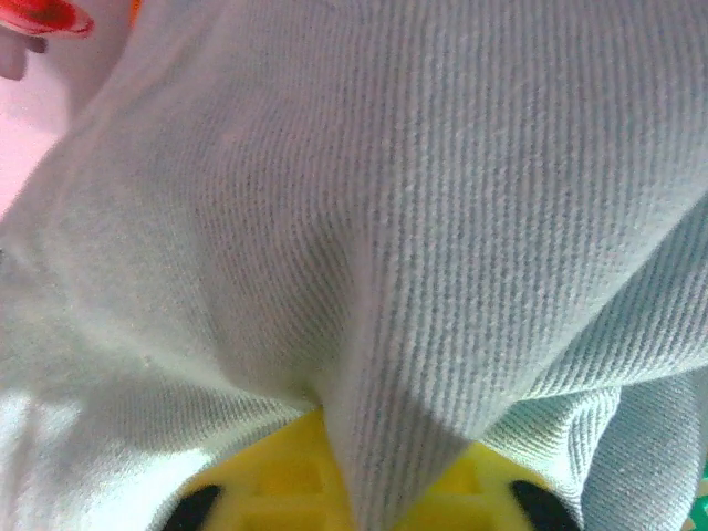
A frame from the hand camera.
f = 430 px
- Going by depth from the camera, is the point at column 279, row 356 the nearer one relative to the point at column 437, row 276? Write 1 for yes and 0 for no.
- 0
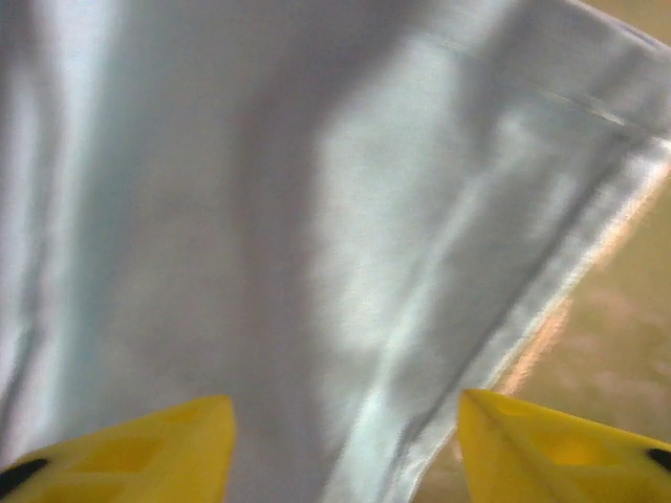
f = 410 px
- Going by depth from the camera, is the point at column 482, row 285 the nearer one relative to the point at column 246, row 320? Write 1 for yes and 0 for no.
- 1
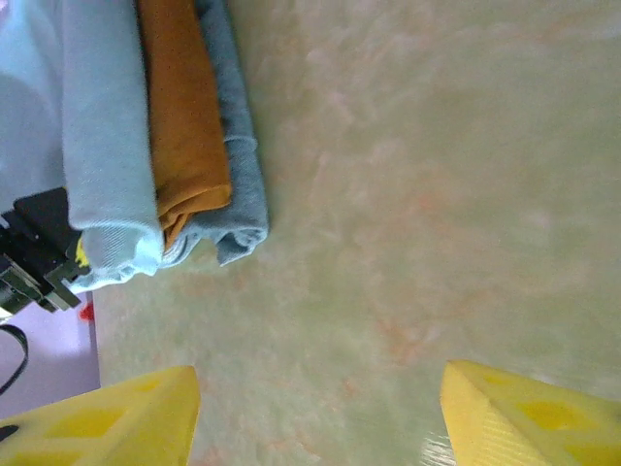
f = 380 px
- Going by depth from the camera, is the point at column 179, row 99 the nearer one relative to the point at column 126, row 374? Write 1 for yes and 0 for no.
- 1
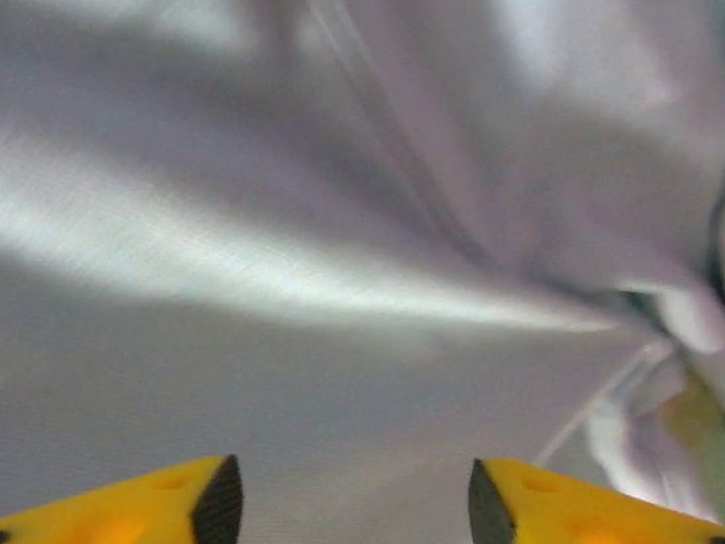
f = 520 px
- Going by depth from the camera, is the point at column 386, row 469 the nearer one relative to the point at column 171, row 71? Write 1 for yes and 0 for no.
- 0
